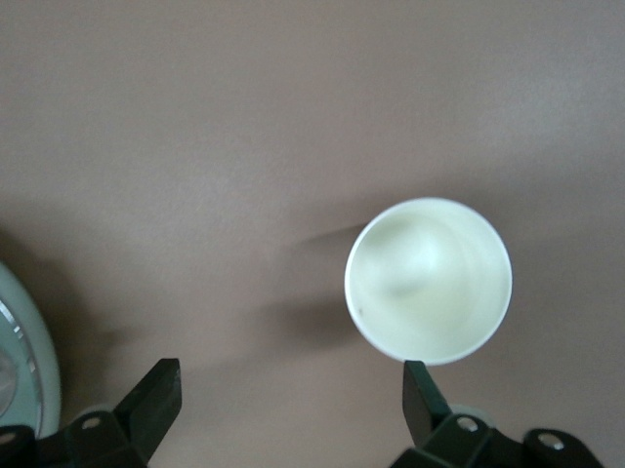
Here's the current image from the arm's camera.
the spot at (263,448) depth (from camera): 0.270 m
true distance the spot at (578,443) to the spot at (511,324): 0.175 m
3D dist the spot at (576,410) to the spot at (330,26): 0.311 m
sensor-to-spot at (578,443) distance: 0.096 m
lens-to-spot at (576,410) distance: 0.261 m
